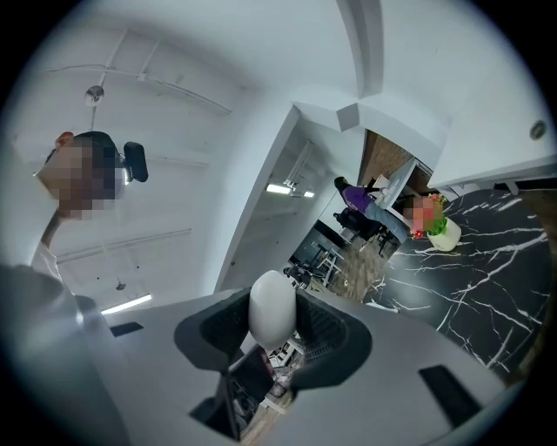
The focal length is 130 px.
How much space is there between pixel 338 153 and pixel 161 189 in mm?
3533

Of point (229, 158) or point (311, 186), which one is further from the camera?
point (311, 186)

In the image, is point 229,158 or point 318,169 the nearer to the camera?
point 229,158

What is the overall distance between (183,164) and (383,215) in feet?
10.06

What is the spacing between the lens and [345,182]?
1.83m

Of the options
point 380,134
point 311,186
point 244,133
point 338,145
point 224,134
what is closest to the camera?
point 380,134

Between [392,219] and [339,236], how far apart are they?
16.048ft

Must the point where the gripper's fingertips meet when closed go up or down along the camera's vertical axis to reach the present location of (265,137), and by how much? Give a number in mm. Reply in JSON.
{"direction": "up", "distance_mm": 1046}

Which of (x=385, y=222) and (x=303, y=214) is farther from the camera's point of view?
(x=303, y=214)

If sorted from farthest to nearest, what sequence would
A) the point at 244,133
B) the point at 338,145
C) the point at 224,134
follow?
the point at 338,145 → the point at 224,134 → the point at 244,133

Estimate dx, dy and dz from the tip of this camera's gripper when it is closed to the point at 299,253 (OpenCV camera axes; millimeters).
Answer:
(1316, 1609, 7178)

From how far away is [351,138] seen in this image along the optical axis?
1.62 m

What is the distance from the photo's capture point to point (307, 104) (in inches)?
38.10

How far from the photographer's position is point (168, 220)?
2.06 metres

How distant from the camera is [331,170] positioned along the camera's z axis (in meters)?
5.14

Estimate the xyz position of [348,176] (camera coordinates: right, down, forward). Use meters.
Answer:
(2.609, -1.747, 4.289)

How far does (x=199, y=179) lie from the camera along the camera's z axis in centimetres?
210.2

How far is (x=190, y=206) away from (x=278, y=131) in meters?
2.11

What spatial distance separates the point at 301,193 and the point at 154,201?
13.997 ft

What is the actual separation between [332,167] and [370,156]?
2678 millimetres

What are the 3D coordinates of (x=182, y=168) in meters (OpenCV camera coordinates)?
(-1.493, -0.887, 1.740)

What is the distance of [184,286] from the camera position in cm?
320.8

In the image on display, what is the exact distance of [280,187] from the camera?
3.38m

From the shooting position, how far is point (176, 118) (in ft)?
3.85

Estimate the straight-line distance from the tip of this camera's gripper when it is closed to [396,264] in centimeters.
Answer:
77.3

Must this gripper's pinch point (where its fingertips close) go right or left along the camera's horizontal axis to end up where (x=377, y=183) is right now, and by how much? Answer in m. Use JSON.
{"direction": "right", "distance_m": 1.682}

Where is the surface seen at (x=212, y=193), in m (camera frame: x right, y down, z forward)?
(-1.027, -0.495, 1.976)
